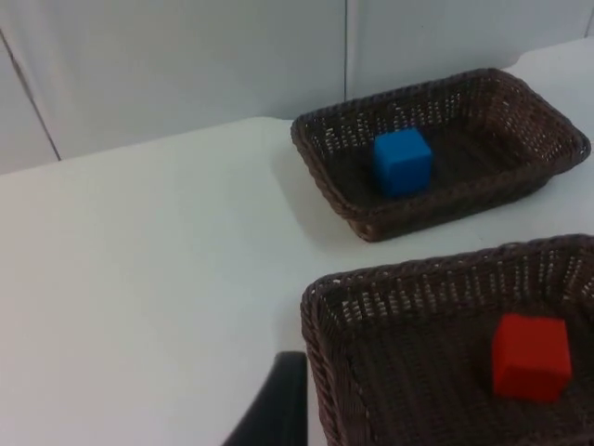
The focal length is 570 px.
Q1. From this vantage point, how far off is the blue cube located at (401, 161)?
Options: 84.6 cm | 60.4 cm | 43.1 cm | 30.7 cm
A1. 60.4 cm

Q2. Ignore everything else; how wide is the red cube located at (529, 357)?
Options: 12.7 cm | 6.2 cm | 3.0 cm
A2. 6.2 cm

